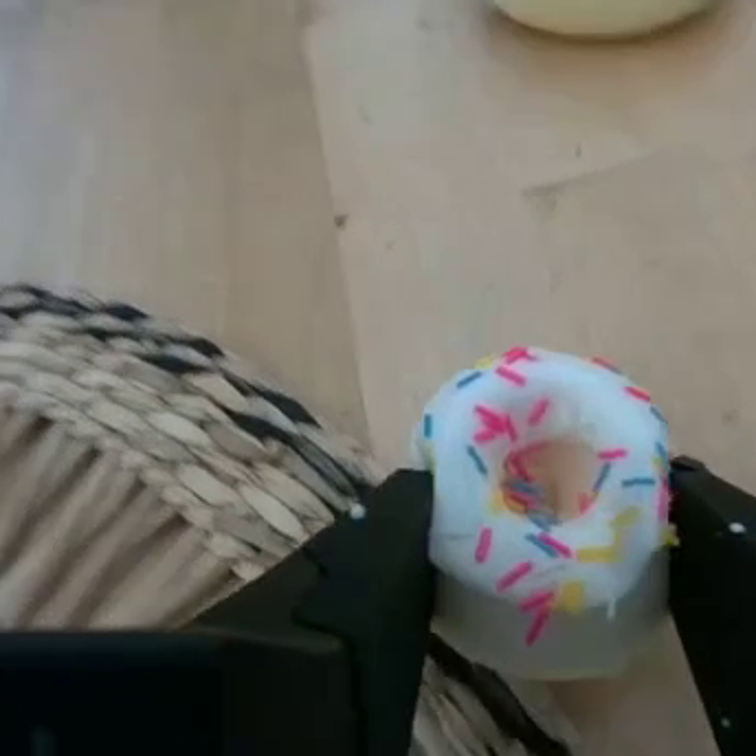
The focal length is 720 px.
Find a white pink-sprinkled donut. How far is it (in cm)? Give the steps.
Position in the image: (541, 447)
Endpoints: (535, 351), (555, 676)
Span in pixels = √((555 - 535)² + (676 - 351)²) = 326 px
Actual span ≈ 4.5 cm
Distance from the camera = focal length · actual span / span in pixels = 720 · 4.5 / 326 = 9.9 cm
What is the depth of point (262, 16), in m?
0.236
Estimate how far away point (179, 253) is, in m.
0.177
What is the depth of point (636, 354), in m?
0.144
